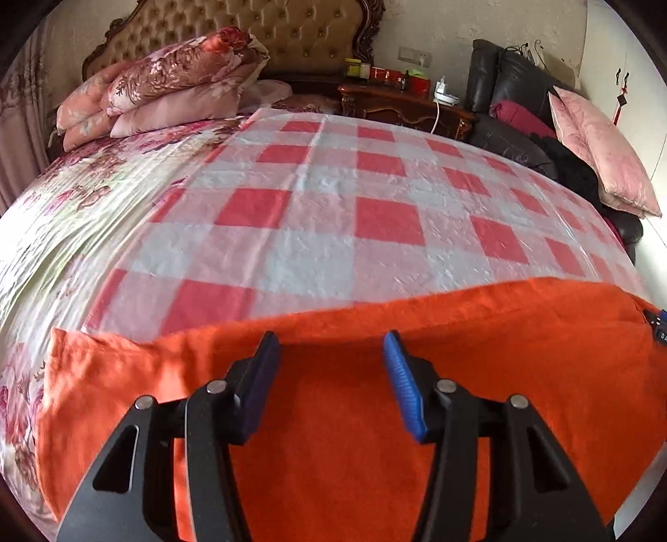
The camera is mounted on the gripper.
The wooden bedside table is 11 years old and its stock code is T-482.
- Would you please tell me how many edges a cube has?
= Twelve edges
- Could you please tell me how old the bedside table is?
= 11 years old
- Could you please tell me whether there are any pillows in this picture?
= Yes, there are.
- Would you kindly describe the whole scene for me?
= This is a bedroom seen from above the end of a bed, with two dark gripper jaws in the foreground over an orange cloth. A checked sheet and a floral one cover the bed, and pillows are piled near a buttoned headboard. Beyond it are a wooden bedside table with small items on it and a black leather-like seat holding more cushions.
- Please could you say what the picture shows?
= It shows a robot or hand-held gripper facing an orange cloth laid over the end of a bed in a bedroom.
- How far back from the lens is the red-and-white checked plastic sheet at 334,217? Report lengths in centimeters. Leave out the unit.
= 21.0
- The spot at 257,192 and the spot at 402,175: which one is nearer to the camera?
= spot at 257,192
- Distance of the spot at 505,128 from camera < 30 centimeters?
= nope
